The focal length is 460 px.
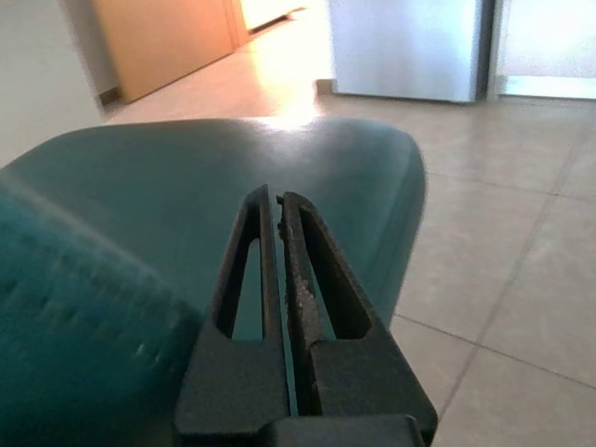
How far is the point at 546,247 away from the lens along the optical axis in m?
1.16

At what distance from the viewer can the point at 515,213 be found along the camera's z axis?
1282mm

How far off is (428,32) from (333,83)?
50.9 cm

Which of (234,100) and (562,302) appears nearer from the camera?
(562,302)

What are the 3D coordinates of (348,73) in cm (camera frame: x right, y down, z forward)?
(22.0, -67.7, 209.1)

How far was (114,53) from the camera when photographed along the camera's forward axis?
2.44 m

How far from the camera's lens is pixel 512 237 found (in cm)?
120.1

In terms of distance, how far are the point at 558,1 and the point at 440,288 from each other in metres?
1.16

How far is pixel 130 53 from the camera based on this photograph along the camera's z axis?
8.247 ft

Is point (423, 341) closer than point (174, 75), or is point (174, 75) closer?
point (423, 341)

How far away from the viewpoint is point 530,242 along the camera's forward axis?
3.870 ft

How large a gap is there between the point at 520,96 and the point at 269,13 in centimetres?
216.0

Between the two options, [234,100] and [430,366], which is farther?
[234,100]

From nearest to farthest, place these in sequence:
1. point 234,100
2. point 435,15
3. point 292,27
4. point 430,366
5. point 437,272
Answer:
point 430,366, point 437,272, point 435,15, point 234,100, point 292,27

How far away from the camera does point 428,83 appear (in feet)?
6.19

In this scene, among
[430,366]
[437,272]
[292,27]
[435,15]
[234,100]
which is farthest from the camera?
[292,27]

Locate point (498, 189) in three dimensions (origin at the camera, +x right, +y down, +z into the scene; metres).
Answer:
(0.568, -0.098, 1.384)

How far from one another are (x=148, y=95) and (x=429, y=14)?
1.69m

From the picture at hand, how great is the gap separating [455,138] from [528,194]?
15.69 inches

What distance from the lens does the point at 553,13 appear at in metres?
1.64

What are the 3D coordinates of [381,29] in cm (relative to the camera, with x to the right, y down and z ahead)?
(33.2, -78.5, 188.8)

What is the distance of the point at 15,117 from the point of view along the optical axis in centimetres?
110.6

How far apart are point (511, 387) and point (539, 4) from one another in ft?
4.48
